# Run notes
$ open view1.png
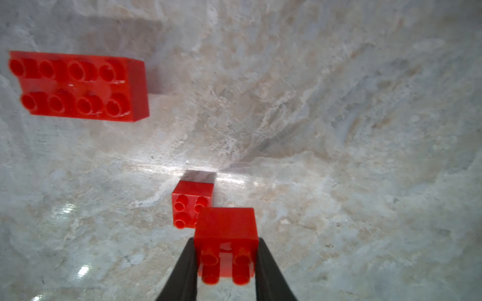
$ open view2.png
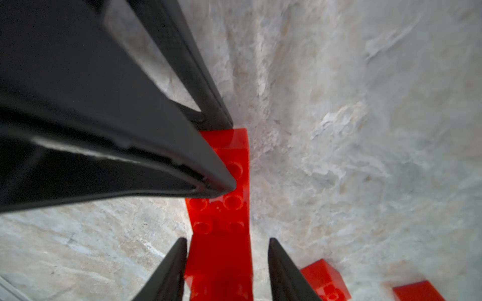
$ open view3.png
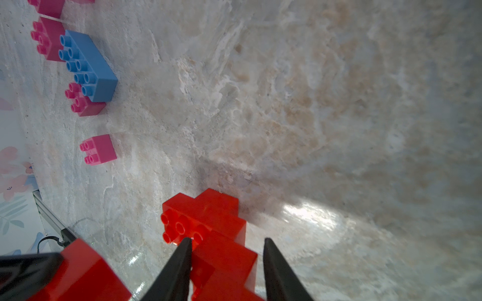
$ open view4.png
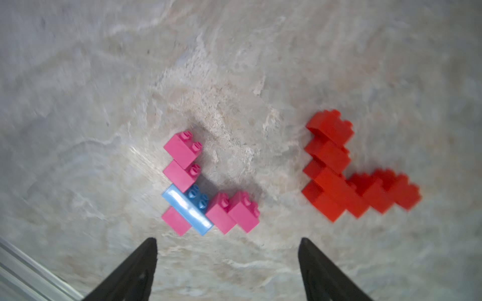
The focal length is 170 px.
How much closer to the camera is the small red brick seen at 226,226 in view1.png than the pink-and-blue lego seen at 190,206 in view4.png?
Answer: 9.8 cm
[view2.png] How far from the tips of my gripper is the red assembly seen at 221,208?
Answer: roughly 3.1 cm
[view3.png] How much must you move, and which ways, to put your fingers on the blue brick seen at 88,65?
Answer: left: 14.2 cm, up: 8.4 cm, forward: 12.0 cm
